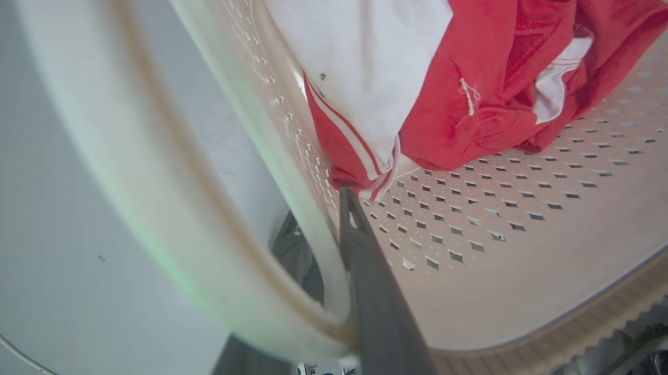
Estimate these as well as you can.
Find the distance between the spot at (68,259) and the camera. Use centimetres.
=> It's roughly 40.5 centimetres from the lens.
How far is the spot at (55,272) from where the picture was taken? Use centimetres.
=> It's about 40.7 centimetres away.
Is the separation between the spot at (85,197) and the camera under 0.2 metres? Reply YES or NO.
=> NO
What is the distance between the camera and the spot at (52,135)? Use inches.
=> It's roughly 13.8 inches from the lens.
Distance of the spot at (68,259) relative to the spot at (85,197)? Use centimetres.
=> It's about 12.1 centimetres.
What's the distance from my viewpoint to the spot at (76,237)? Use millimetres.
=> It's about 398 millimetres away.
